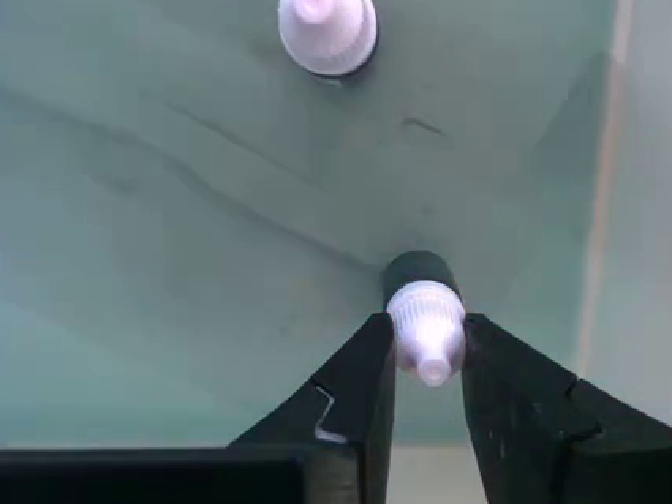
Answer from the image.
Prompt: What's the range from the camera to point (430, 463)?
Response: It's 6.1 inches away.

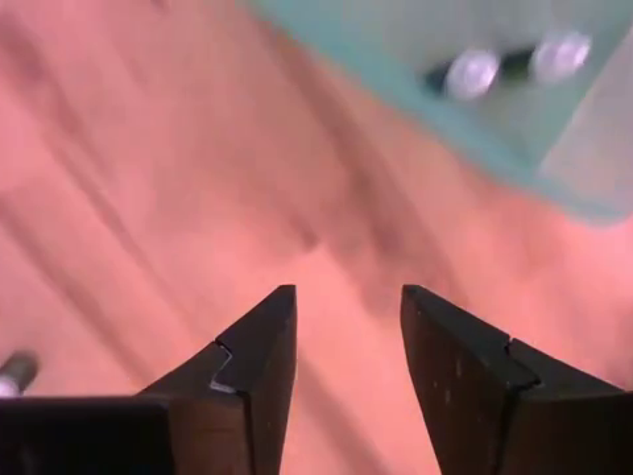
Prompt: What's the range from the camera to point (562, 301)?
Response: It's 11.1 inches away.

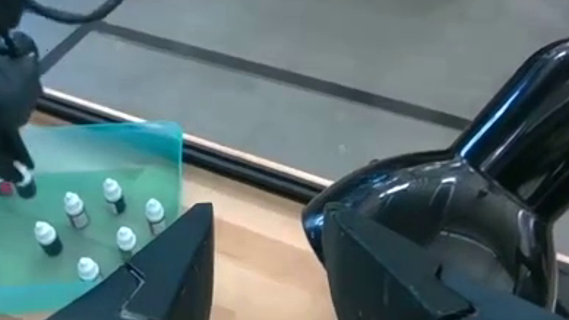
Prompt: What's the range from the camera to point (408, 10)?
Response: It's 90.9 inches away.

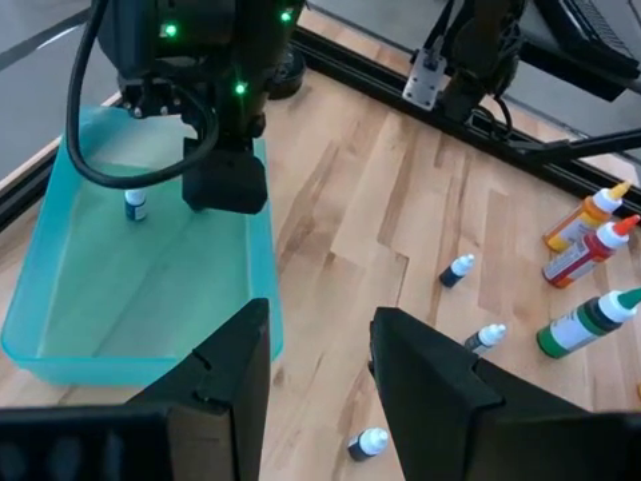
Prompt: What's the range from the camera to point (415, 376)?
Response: It's 3.1 inches away.

